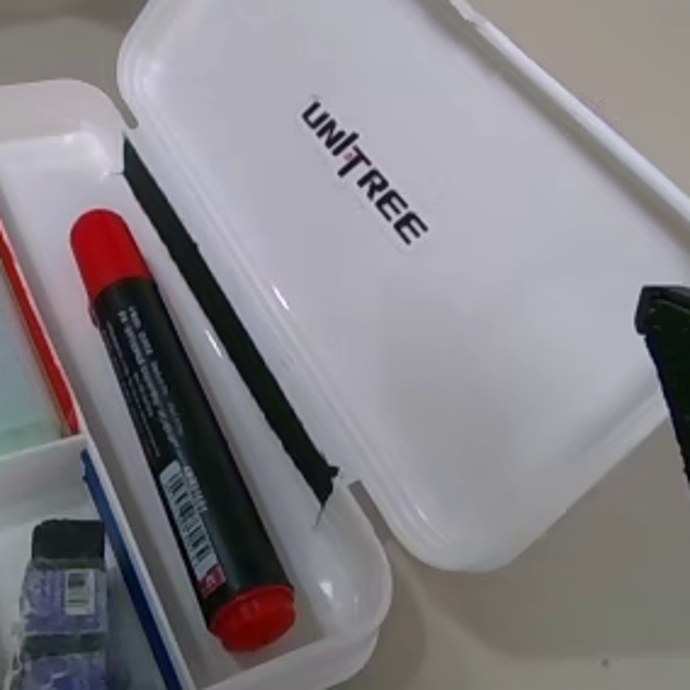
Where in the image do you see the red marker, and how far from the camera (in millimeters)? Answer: <171, 428>, 218 mm
